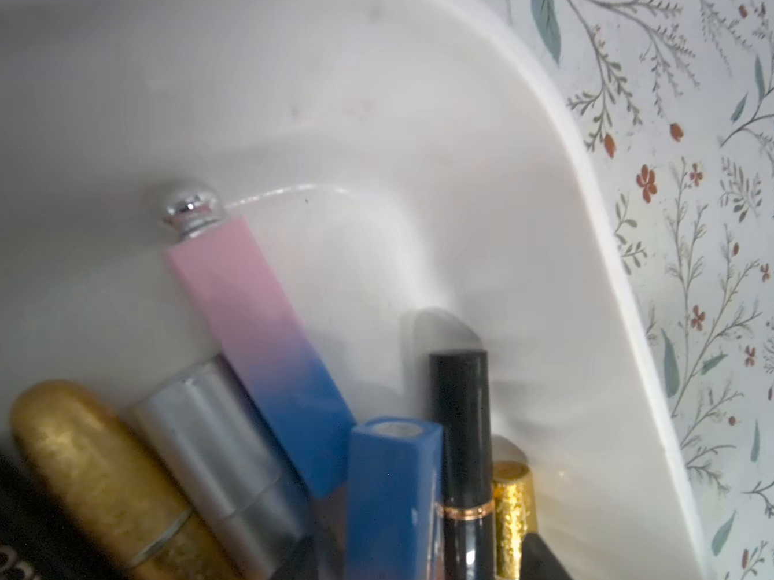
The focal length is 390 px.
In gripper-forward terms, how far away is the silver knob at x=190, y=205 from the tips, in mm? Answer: 25 millimeters
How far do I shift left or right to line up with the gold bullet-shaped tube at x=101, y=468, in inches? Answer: 2.6 inches to the left
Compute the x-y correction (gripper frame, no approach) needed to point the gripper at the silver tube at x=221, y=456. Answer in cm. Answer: 4.5 centimeters to the left, 2.4 centimeters up
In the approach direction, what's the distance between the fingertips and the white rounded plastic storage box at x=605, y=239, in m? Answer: 0.020 meters
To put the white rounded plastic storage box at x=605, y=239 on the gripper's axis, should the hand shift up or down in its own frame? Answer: up
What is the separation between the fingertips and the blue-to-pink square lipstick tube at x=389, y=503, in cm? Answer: 1.8 centimeters
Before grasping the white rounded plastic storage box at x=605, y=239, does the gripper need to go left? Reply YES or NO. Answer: NO
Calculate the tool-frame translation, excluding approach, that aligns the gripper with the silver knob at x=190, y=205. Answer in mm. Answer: 49 millimeters to the left, 73 millimeters up
